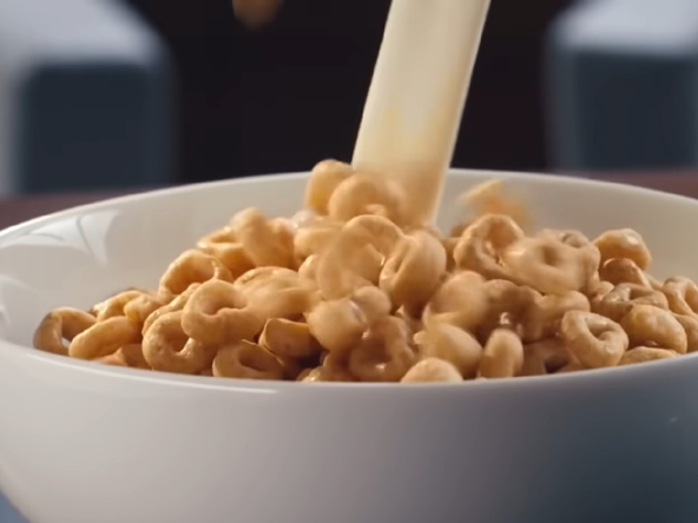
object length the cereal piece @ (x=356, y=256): 1.4 cm
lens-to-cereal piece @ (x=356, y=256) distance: 27.6 cm
